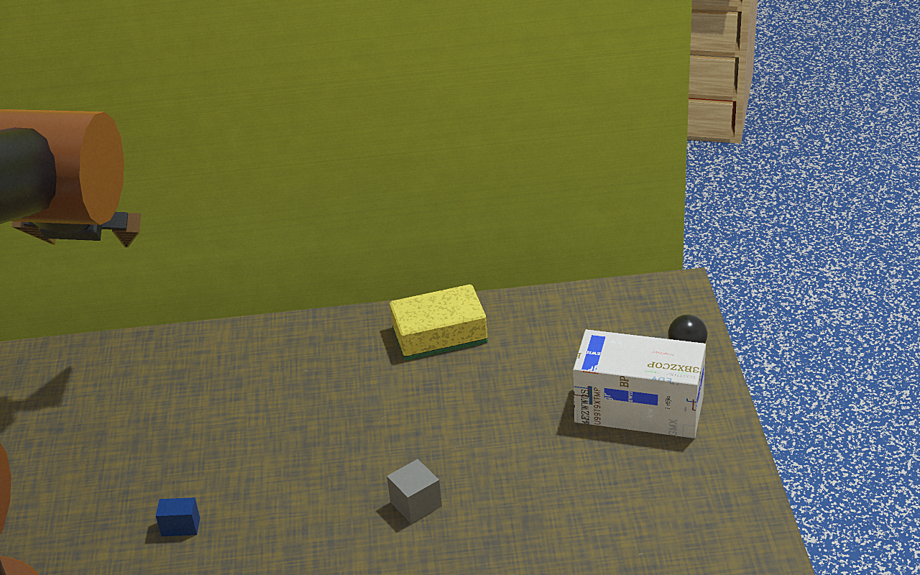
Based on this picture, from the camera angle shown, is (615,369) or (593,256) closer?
(615,369)

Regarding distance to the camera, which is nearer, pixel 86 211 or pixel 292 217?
pixel 86 211

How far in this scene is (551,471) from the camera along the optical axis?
1499 mm

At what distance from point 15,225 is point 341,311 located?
0.388m

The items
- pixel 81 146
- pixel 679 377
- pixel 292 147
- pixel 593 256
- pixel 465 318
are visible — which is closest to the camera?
pixel 81 146

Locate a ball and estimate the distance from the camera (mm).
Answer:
[688,329], 1598 mm

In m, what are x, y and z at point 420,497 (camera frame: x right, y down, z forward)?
(-0.038, 0.204, 1.444)

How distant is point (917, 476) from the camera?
8.060 feet

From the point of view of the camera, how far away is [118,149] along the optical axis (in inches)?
55.59

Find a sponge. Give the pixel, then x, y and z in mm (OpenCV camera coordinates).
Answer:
(438, 322), at (-23, 38, 1634)

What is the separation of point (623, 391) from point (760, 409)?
1.164m

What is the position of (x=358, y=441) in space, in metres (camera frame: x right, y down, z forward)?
(-0.106, 0.161, 1.551)

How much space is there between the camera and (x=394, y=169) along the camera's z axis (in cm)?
181.5

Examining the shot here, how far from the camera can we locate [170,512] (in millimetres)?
1448

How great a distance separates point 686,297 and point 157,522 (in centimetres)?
64.7

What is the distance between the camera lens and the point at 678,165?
6.062 feet

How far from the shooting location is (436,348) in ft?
5.401

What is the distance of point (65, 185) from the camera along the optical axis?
133.3 cm

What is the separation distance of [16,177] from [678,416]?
0.686 metres
